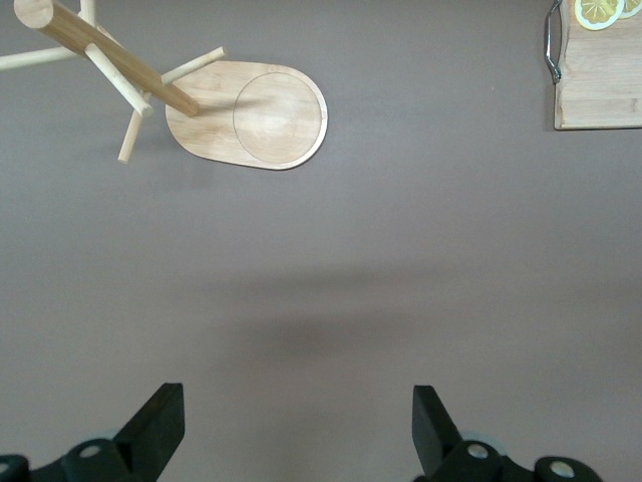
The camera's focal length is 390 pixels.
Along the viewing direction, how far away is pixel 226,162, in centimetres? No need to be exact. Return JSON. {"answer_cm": 54}
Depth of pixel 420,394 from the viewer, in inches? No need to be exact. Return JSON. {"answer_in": 6}
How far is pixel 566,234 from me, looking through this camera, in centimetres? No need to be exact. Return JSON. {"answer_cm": 55}
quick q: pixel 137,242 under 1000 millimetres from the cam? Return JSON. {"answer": true}
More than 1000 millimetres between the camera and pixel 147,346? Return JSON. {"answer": false}
